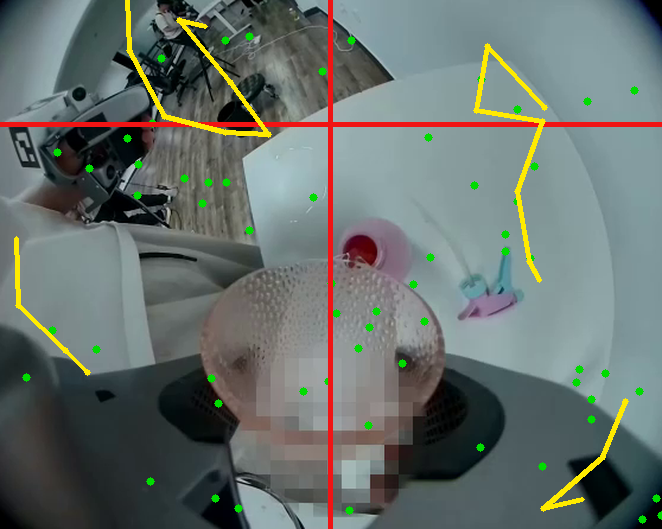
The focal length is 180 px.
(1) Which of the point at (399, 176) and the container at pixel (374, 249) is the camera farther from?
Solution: the point at (399, 176)
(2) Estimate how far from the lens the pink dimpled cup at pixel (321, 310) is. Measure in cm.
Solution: approx. 9.1 cm
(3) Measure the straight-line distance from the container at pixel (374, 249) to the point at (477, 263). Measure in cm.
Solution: approx. 19.3 cm
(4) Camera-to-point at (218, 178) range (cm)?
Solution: approx. 140.0 cm
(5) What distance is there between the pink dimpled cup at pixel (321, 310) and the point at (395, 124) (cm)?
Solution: approx. 29.5 cm
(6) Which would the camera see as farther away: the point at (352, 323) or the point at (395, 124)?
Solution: the point at (395, 124)
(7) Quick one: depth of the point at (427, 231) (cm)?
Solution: approx. 22.1 cm
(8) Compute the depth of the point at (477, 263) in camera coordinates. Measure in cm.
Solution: approx. 20.0 cm
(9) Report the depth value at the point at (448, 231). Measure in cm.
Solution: approx. 21.3 cm
